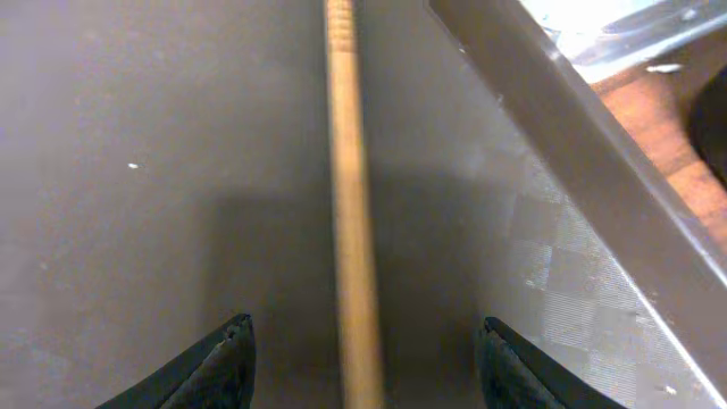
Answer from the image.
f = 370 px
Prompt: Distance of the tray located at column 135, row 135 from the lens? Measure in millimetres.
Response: 118

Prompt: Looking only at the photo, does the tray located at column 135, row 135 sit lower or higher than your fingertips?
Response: higher

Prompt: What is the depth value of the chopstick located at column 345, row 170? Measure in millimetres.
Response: 110

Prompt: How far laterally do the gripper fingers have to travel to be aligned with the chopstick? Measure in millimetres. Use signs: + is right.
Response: -5

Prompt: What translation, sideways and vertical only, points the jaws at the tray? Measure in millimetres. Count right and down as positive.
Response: (-74, -40)

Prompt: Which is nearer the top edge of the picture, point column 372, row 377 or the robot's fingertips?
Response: the robot's fingertips

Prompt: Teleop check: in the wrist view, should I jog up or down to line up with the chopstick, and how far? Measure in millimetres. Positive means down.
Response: -33

